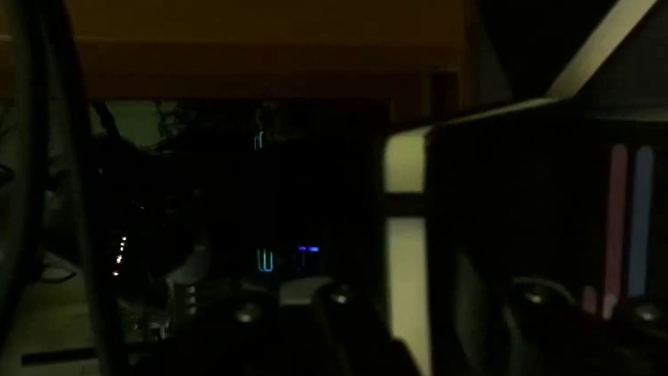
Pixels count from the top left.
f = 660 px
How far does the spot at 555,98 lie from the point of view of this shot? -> Around 287 millimetres.
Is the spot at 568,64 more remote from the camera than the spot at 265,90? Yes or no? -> No.
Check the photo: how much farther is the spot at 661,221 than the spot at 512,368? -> Around 116 millimetres.
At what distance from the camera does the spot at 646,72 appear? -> Around 252 millimetres.
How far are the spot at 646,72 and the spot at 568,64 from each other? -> Around 29 millimetres.
